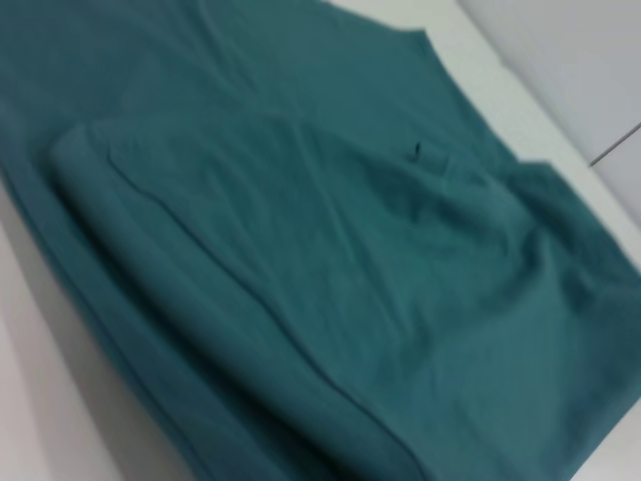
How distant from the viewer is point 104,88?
12.08 inches

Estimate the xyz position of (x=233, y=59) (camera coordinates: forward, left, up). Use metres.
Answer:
(0.404, 0.053, 0.122)

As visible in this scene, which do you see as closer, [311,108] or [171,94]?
[171,94]

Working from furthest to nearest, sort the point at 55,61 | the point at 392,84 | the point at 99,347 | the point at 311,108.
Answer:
the point at 392,84, the point at 311,108, the point at 55,61, the point at 99,347

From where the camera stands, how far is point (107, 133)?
0.941ft

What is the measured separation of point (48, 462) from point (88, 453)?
0.041 ft

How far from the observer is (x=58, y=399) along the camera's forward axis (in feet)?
0.66

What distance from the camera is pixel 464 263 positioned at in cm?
43.0

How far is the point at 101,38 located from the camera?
12.95 inches

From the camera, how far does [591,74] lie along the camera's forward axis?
840 millimetres

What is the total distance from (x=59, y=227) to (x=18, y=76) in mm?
83

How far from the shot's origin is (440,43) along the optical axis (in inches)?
29.35

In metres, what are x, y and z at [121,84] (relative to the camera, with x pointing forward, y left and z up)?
(0.317, 0.099, 0.082)

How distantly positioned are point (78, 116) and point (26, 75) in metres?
0.03

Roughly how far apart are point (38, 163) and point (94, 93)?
0.06 m

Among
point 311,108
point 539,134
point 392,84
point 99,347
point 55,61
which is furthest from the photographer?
point 539,134

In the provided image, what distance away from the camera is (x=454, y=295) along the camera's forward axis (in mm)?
394

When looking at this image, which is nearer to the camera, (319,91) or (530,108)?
(319,91)

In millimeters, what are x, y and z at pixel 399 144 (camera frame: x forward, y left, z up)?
(484, -67, 79)

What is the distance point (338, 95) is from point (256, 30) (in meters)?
0.08

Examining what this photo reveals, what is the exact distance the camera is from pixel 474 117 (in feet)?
2.03

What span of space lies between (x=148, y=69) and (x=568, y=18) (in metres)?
0.71

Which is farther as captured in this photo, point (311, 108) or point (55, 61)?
point (311, 108)
